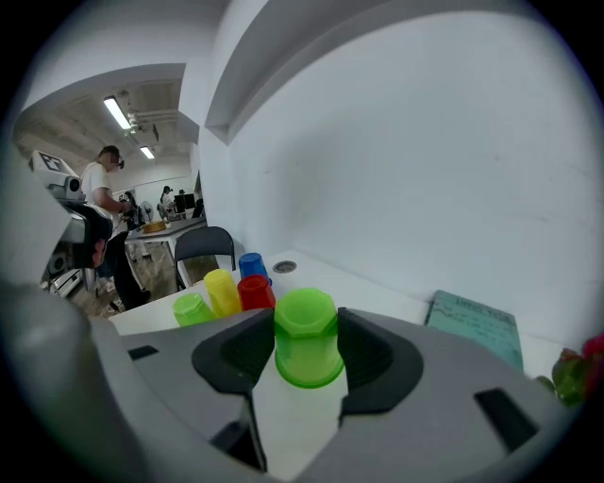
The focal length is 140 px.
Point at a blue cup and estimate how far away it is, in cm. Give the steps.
Pixel: (250, 262)
Opposite edges: (240, 276), (264, 266)
Size in pixels = sqrt((264 - 240)^2 + (276 - 266)^2) = 26 px
Real size: about 5.3 cm
Depth = focal length * real size / size in pixels = 140 * 5.3 / 26 = 28.5 cm
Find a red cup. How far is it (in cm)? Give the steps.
Pixel: (255, 289)
Opposite edges: (239, 293), (272, 290)
Size in pixels = sqrt((272 - 239)^2 + (293 - 290)^2) = 33 px
Real size: about 4.9 cm
Depth = focal length * real size / size in pixels = 140 * 4.9 / 33 = 20.8 cm
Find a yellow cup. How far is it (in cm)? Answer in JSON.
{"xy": [219, 282], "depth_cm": 21.9}
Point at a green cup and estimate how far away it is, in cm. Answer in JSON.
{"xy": [309, 361], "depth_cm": 8.9}
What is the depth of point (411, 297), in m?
0.236
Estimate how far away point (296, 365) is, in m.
0.092
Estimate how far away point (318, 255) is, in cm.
42.3
